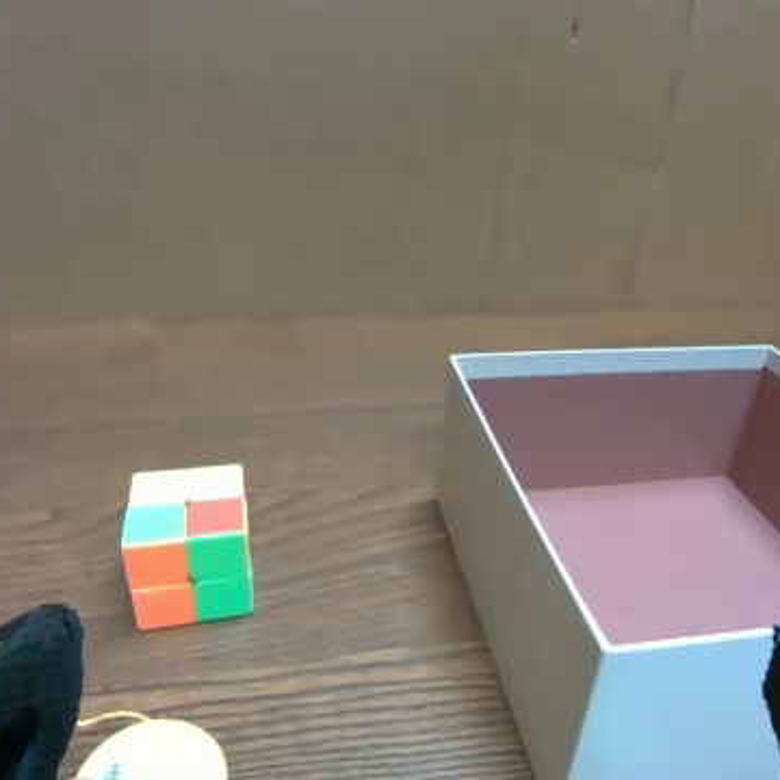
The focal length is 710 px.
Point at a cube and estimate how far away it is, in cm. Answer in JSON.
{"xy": [183, 544], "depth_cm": 28.4}
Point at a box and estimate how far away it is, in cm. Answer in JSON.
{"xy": [683, 501], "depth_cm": 41.5}
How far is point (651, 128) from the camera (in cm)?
60.3
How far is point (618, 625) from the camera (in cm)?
32.9
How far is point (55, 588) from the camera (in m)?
0.323
